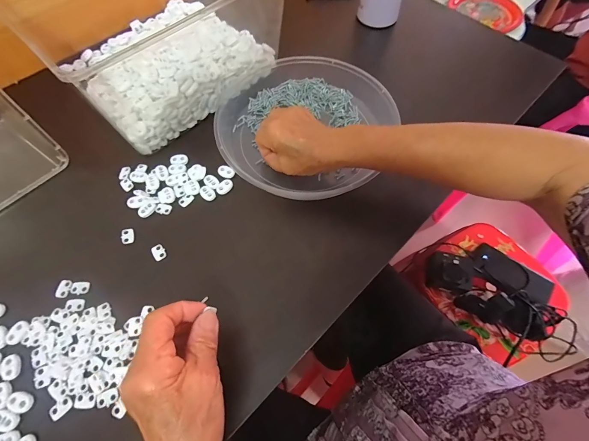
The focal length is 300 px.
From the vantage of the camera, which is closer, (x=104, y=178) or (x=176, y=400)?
(x=176, y=400)

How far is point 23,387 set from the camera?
0.908 ft

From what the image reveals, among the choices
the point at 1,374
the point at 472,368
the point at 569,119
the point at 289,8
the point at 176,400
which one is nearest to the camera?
the point at 176,400

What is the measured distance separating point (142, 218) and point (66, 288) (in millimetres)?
105

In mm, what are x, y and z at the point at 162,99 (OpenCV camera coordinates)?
(-161, -149, 363)

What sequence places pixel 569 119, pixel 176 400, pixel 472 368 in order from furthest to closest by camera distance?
pixel 569 119 > pixel 472 368 > pixel 176 400

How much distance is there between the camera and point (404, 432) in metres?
0.281

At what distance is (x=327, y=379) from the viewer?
75.1 cm

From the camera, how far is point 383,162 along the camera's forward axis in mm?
294

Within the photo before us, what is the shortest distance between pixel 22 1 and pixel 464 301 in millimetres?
876

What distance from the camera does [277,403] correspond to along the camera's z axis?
508 millimetres

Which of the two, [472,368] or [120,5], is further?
[120,5]

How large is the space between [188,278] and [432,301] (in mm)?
520

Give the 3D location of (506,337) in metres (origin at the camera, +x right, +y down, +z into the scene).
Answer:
(0.418, 0.232, 0.586)

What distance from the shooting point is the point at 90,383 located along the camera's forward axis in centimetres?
27.5

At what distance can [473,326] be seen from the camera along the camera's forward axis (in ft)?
1.983

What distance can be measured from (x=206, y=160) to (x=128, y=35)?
297mm

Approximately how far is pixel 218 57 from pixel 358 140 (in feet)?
0.791

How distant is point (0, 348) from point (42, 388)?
0.207 feet

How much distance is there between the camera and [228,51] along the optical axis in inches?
16.60

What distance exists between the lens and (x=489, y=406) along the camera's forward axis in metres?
0.220

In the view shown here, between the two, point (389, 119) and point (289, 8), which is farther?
point (289, 8)

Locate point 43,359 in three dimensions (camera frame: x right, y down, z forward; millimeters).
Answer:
(-243, 135, 287)
